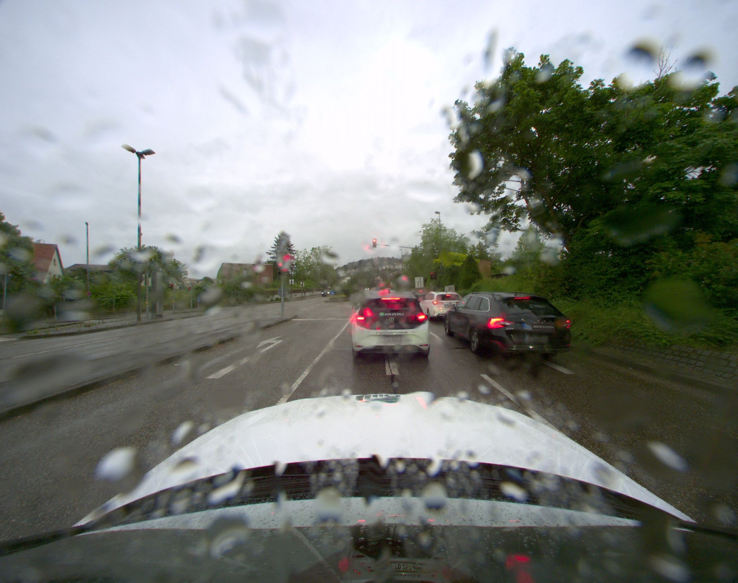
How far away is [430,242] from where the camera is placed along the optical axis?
53.5 meters

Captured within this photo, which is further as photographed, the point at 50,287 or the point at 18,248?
the point at 50,287

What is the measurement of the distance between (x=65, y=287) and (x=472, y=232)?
4757 centimetres

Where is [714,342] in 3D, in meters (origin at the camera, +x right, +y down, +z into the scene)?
(6.76, 1.04, 5.48)

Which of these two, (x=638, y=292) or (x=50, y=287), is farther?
(x=50, y=287)

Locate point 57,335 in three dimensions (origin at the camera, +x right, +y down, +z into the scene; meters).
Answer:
(-13.05, 1.86, 11.39)

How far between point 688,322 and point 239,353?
1008 centimetres

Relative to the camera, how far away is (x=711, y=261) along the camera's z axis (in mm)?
6309

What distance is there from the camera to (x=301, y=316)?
16.5 meters

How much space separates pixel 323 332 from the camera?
1031cm

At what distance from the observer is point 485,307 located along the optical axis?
5868 millimetres

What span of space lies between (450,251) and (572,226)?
43639mm

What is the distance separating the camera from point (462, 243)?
56165 mm

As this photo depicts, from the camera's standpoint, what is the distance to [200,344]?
7.54m

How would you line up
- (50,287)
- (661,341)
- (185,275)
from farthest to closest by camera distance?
(185,275)
(50,287)
(661,341)

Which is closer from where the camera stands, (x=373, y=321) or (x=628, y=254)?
(x=373, y=321)

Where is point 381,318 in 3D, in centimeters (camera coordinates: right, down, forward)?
(16, 61, 592)

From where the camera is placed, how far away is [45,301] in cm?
3158

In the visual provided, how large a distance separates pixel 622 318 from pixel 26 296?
154 ft

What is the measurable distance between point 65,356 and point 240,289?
3638 centimetres

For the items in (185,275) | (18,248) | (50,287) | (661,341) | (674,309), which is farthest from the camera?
(185,275)

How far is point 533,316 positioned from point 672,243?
5.51 m

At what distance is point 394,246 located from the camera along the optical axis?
29.6 metres
